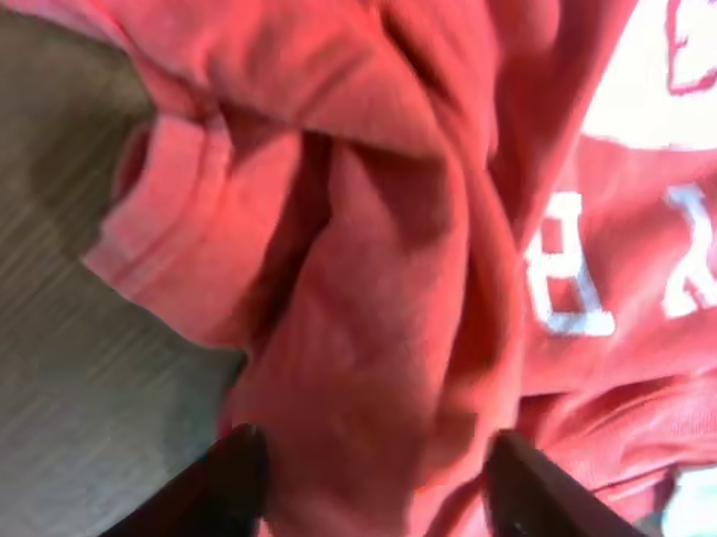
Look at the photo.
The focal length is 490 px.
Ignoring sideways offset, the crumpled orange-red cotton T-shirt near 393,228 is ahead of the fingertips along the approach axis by 0.032 m.
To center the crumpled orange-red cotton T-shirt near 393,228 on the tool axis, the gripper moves 0.004 m to the right and 0.034 m up.
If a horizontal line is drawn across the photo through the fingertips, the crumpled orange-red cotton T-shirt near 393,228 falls above it.
